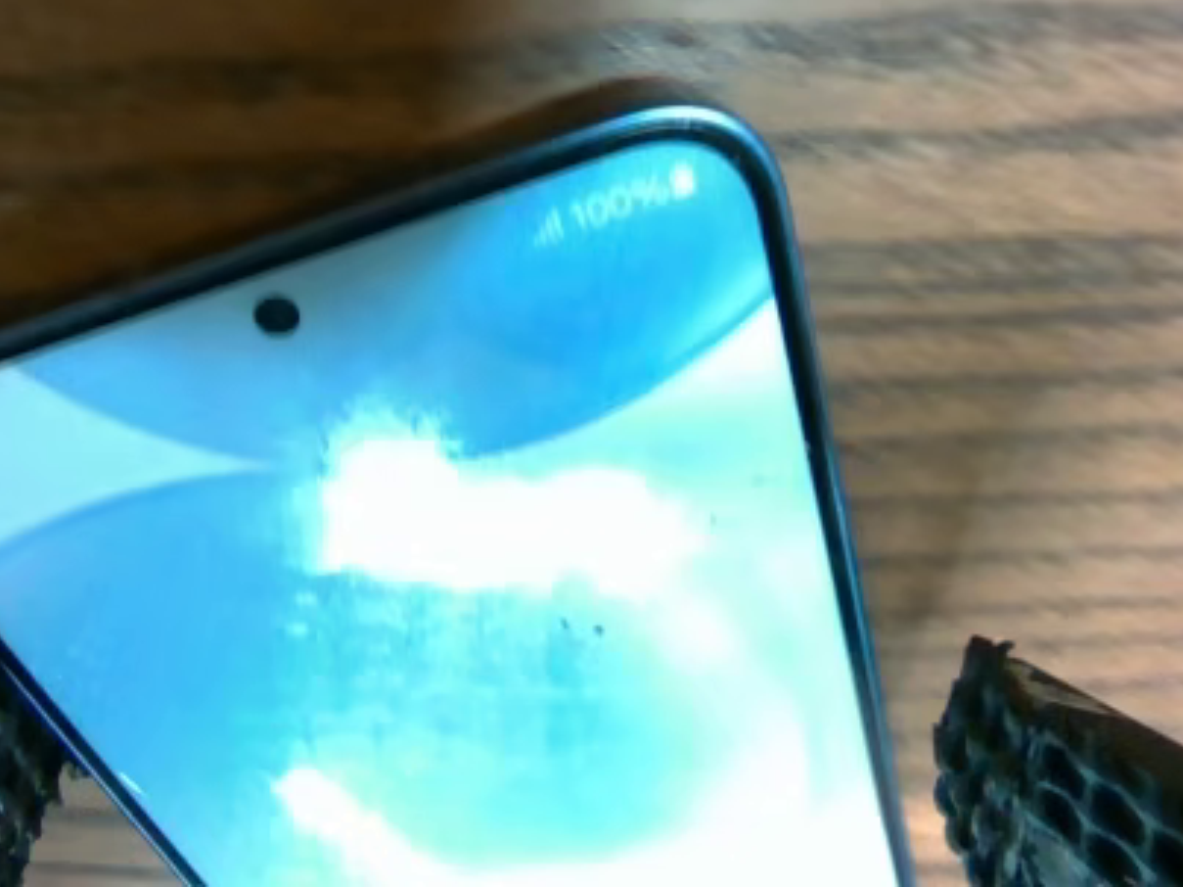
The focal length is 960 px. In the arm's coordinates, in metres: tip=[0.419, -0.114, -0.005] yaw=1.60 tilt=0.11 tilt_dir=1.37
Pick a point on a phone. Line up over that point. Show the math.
Phone: at (421, 568)
Going straight down, the gripper lands at: (497, 698)
Offset right in the image ≈ -0.007 m
Offset up in the image ≈ 0.018 m
Image right, in the arm's axes = (cos(yaw), sin(yaw)) = (cos(1.60), sin(1.60)) = (-0.029, 1.000)
Image up, in the arm's axes = (-sin(yaw), cos(yaw)) = (-1.000, -0.029)
Move = offset right × image right + offset up × image up = -0.007 × (-0.029, 1.000) + 0.018 × (-1.000, -0.029) = (-0.018, -0.008) m
Target = tip + move = (0.419, -0.114) + (-0.018, -0.008) = (0.401, -0.122) m
Distance to move = √((-0.018)² + (-0.008)²) = 0.01970 m
Already lined up (within 0.02 m)? 0.01970 < 0.02, so yes
